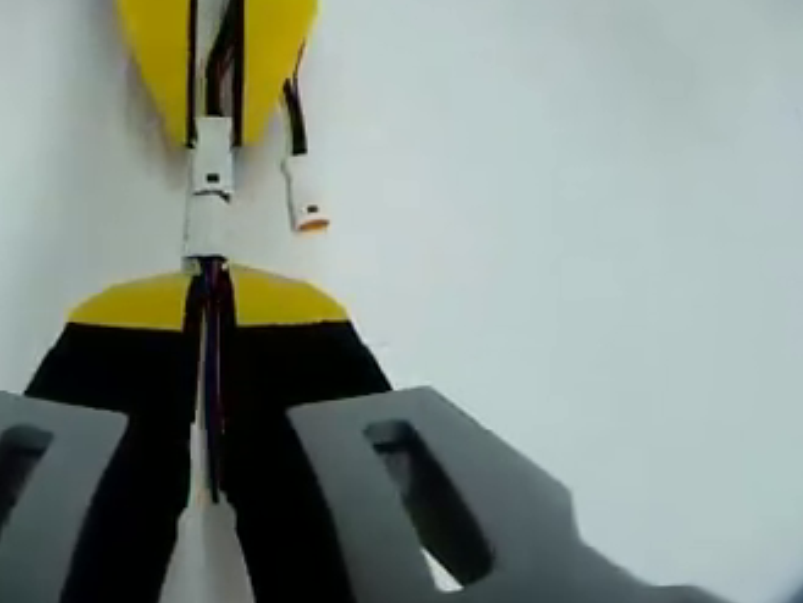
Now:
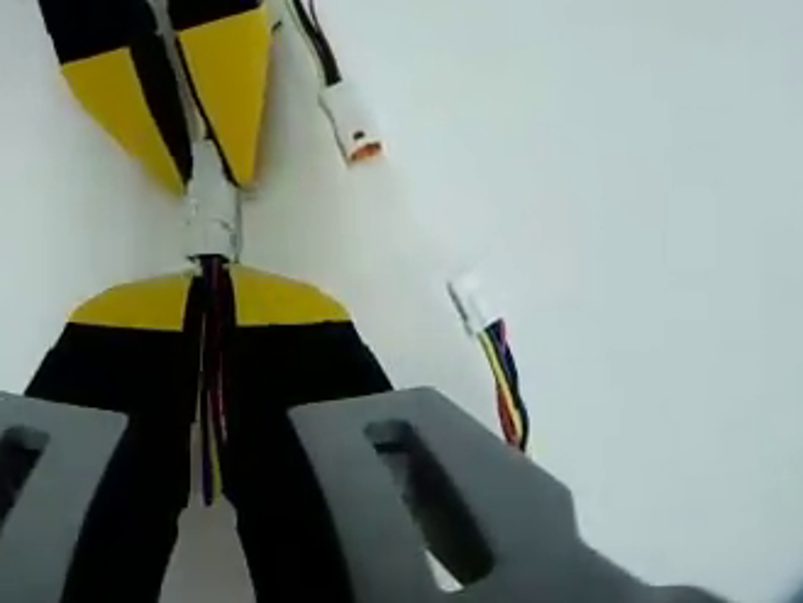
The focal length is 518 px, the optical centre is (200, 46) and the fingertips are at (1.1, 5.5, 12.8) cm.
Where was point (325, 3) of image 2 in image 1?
[310, 74]
